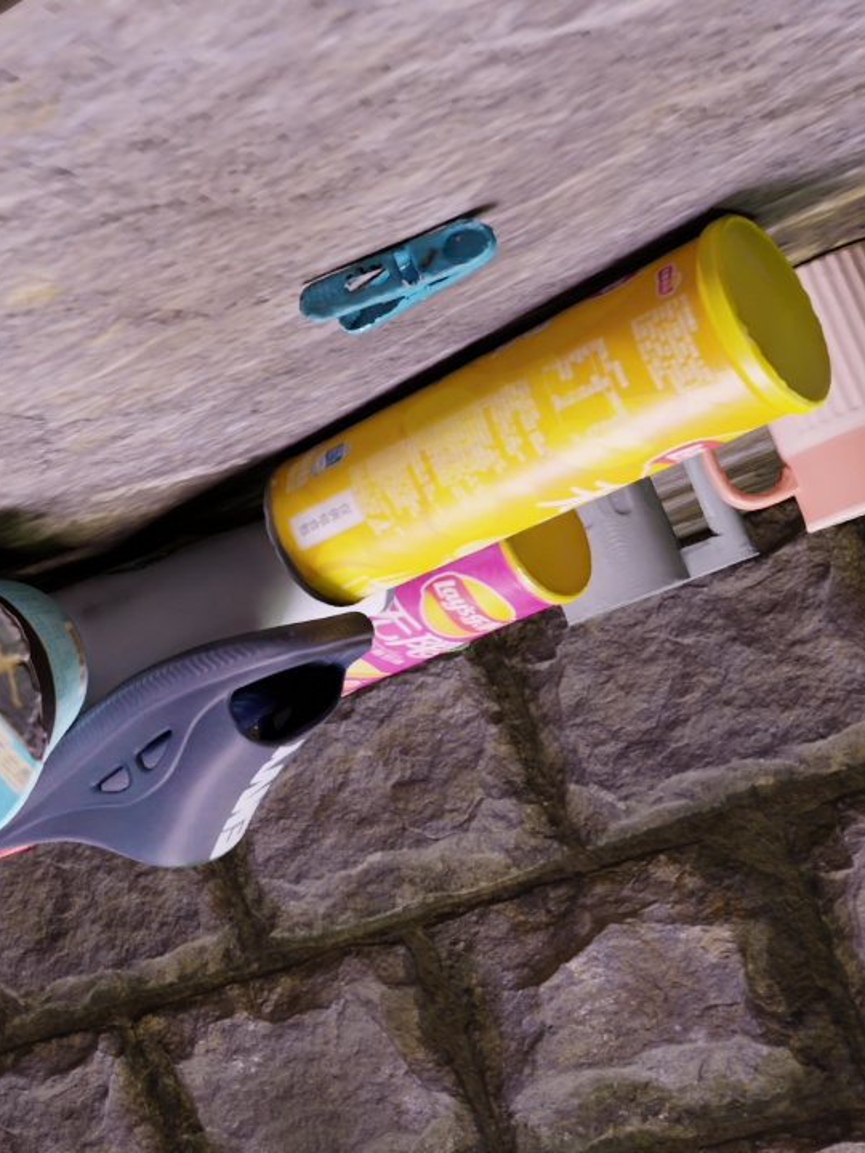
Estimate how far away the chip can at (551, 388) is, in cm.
55.4
